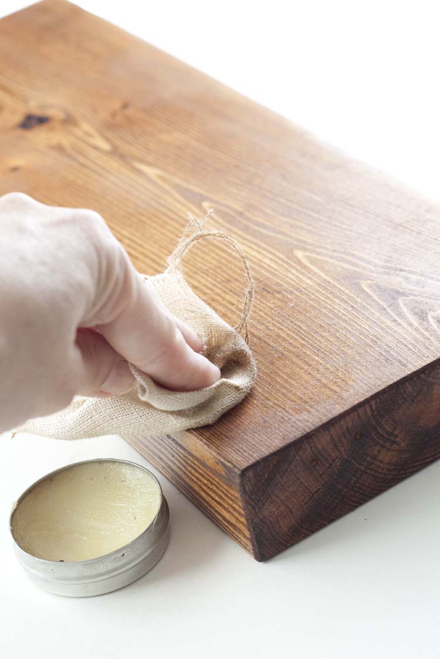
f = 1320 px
What's the depth of the metal tin seen at (102, 564) in this frame? No need to be exact. -> 56 cm.
Estimate how far the tin rim seen at (102, 555) lies from the open tin of wax seen at (91, 527) in the physical scene. No need to be exact. -> Looks like 2 cm.
Quick check: how far is the loose thread seen at (224, 238) from the metal tin seen at (102, 564)? No need to be exact. -> Close to 16 cm.
Give the depth of the tin rim seen at (102, 555) relative to the camera. No need to be exact. -> Approximately 56 cm.
depth of the loose thread seen at (224, 238)
No need to be exact. -> 61 cm or so.
Any idea how far pixel (200, 560) is from pixel (312, 373)? No need to be exact. -> Around 10 cm, point to point.
how far away is pixel (437, 438) from pixel (127, 364)
No need to be exact. -> They're about 16 cm apart.
